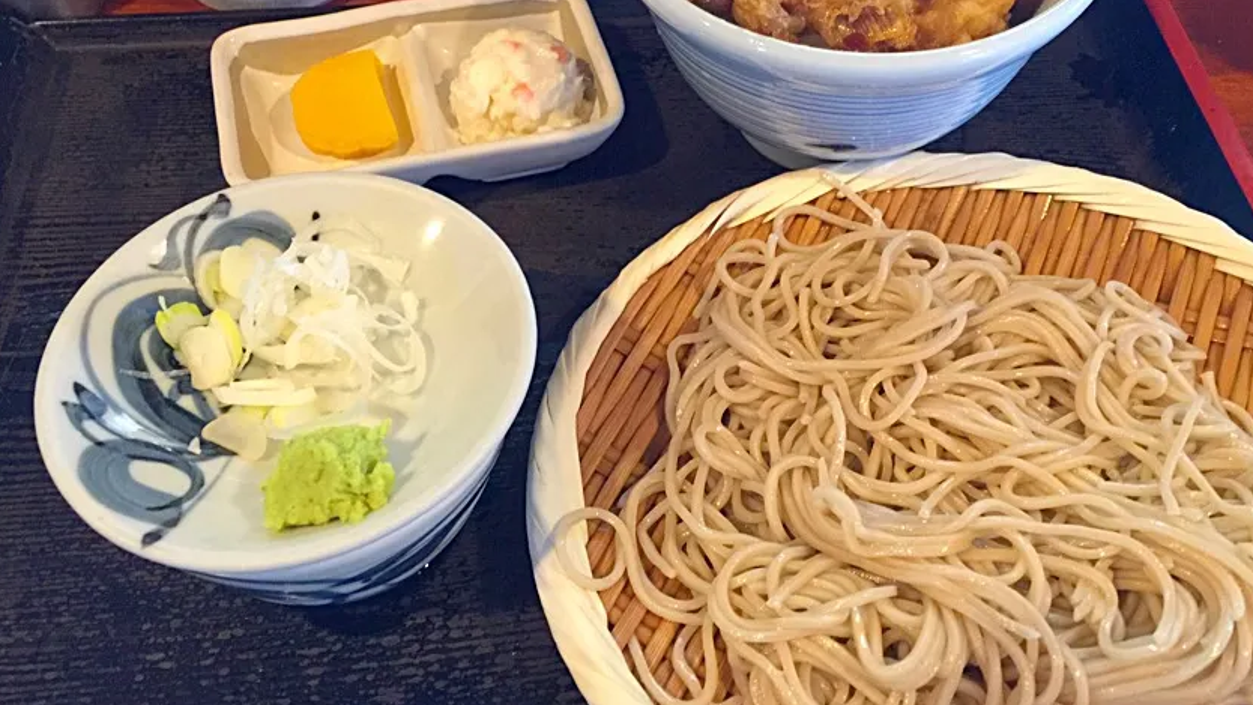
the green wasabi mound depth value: 13 in
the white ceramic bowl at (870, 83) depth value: 15 in
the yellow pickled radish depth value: 18 in
